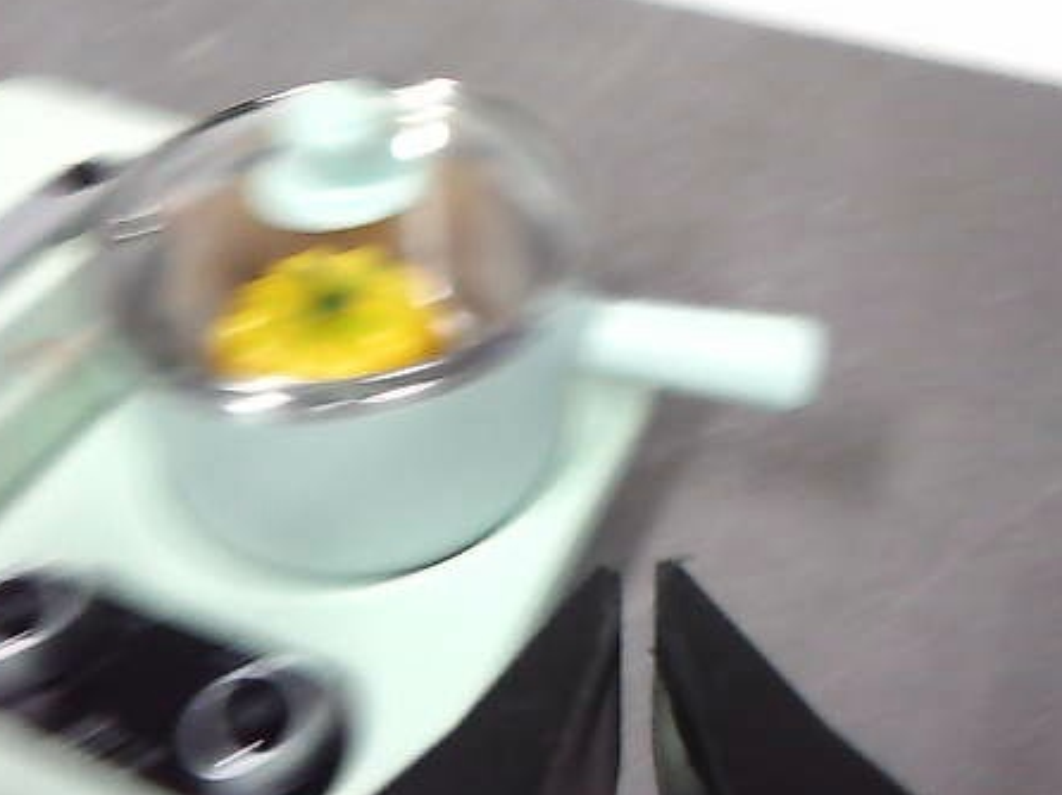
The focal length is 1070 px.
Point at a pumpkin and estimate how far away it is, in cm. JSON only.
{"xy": [332, 315], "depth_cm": 37.3}
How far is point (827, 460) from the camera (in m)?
0.475
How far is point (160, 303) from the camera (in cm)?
35.0
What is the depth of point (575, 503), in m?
0.384
